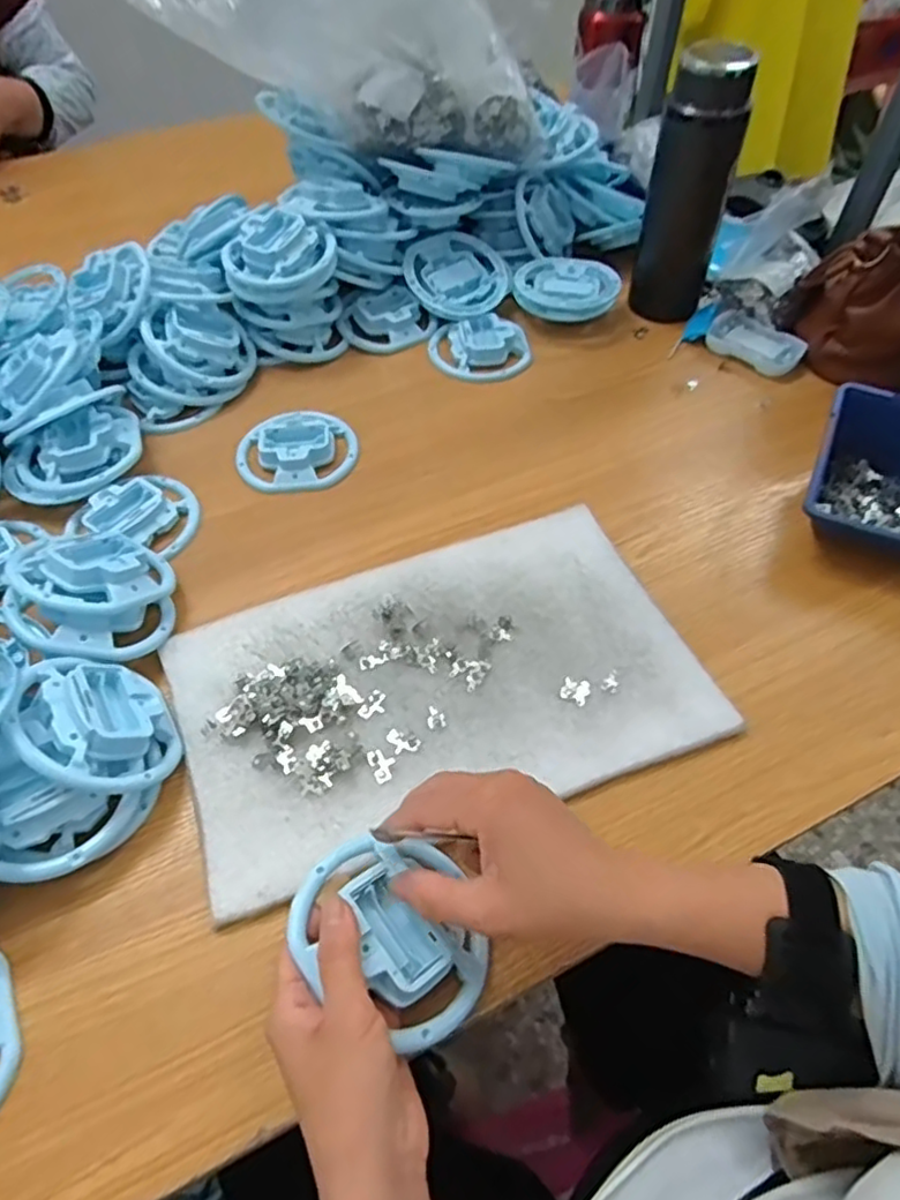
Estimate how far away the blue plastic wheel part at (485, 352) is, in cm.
69.8
